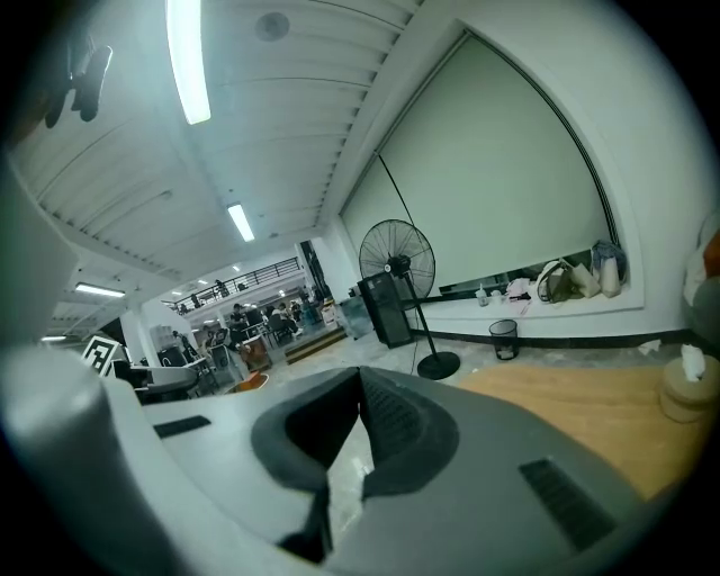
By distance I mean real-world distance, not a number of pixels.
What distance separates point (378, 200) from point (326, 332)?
2.87m

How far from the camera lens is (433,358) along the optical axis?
151.7cm

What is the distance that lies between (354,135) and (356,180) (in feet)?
2.48

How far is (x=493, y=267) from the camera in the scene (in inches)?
50.68

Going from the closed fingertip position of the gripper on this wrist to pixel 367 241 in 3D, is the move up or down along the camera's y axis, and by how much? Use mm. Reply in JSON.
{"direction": "up", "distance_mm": 442}

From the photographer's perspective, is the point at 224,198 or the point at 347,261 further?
the point at 347,261

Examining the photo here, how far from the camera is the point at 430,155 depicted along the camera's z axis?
4.503 ft

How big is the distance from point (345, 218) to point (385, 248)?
7.088 feet

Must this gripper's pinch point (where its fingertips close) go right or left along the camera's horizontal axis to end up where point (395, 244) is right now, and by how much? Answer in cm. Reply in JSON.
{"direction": "right", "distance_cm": 30.1}

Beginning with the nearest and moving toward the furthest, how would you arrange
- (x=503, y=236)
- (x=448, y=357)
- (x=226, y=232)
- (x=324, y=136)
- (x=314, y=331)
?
1. (x=503, y=236)
2. (x=448, y=357)
3. (x=324, y=136)
4. (x=226, y=232)
5. (x=314, y=331)

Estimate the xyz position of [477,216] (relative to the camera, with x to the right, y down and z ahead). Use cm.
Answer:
(104.0, -60.5, 125.7)

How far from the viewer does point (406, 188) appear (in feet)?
5.89

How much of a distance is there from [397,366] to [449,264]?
1230 mm

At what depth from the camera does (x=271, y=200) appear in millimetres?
2472

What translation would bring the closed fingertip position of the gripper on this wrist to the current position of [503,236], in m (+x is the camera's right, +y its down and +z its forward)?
(1.197, -0.454, 1.019)

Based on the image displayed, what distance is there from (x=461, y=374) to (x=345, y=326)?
2.44 metres

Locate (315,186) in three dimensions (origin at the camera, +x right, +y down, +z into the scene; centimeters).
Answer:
(-75.2, -171.9, 265.2)

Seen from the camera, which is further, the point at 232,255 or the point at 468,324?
the point at 232,255

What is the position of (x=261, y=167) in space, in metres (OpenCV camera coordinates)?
(-1.240, -1.508, 1.730)

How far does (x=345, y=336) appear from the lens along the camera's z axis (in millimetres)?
3541

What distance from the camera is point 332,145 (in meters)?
1.91

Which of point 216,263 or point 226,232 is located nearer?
point 226,232

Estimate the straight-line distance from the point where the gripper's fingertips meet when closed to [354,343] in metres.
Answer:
2.99

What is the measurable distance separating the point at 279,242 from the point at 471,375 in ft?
13.93

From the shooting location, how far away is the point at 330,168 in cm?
236.2

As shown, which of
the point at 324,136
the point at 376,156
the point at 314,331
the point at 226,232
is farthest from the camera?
the point at 314,331

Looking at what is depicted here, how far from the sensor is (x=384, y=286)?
7.143 feet
